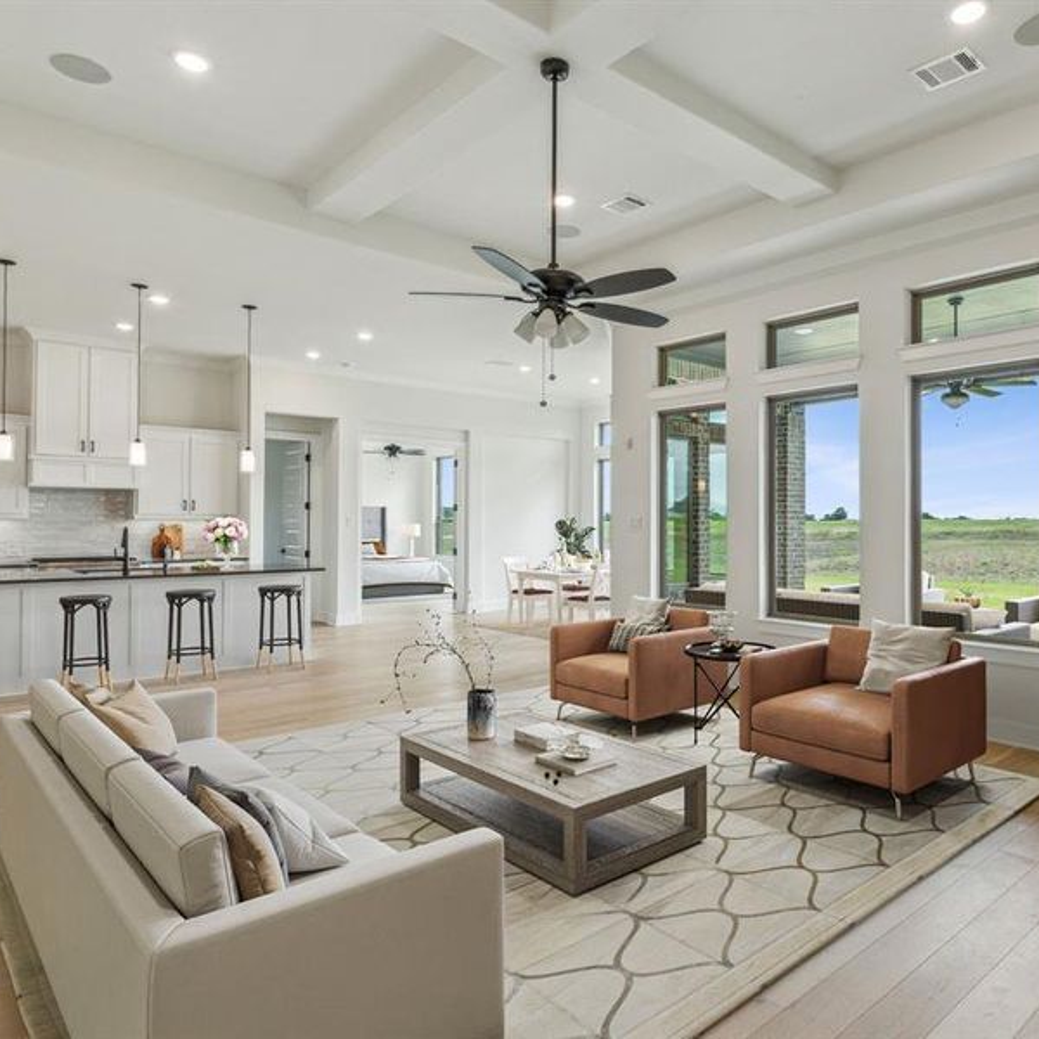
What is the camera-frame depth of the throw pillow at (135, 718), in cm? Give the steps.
Opposite edges: (98, 687), (173, 755)
Real span parallel to the image plane ≈ 36.2 cm
Span in pixels = √((173 - 98)² + (755 - 687)²) = 101 px
Focal length ≈ 810 px
Depth = focal length × real span / span in pixels = 810 × 36.2 / 101 = 290.3 cm
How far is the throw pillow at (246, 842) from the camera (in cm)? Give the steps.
Opposite edges: (202, 784), (255, 899)
Real span parallel to the image plane ≈ 28.2 cm
Span in pixels = √((255 - 202)² + (899 - 784)²) = 127 px
Depth = focal length × real span / span in pixels = 810 × 28.2 / 127 = 179.9 cm
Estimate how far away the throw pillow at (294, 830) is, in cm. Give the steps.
Opposite edges: (252, 787), (327, 870)
Real span parallel to the image plane ≈ 28.7 cm
Span in pixels = √((327 - 252)² + (870 - 787)²) = 112 px
Depth = focal length × real span / span in pixels = 810 × 28.7 / 112 = 207.6 cm
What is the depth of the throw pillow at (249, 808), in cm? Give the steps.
Opposite edges: (188, 773), (287, 858)
Real span parallel to the image plane ≈ 32.3 cm
Span in pixels = √((287 - 188)² + (858 - 773)²) = 130 px
Depth = focal length × real span / span in pixels = 810 × 32.3 / 130 = 201.3 cm
